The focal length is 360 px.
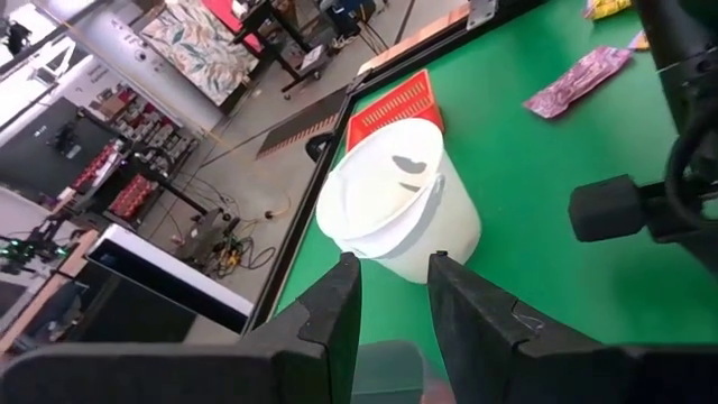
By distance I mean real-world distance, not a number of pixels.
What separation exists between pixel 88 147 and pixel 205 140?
3.606 m

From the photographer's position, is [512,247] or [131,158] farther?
[131,158]

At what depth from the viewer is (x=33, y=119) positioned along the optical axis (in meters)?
2.535

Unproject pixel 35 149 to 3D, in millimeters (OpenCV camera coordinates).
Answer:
(-2339, -399, 2572)

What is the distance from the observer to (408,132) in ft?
1.249

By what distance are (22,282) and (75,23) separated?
13.517 feet

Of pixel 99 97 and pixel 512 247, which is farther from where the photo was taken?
pixel 99 97

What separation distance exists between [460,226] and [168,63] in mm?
6637

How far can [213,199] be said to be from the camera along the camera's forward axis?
3975 mm

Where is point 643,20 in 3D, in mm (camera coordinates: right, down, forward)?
(160, -105, 204)

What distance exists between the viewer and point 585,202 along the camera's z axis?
231mm

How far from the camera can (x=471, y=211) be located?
1.197ft

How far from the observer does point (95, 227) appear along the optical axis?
2809 millimetres

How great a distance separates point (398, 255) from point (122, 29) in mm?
6710

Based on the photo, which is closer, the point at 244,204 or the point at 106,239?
the point at 106,239

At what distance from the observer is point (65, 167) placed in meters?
2.662

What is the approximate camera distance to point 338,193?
0.408m
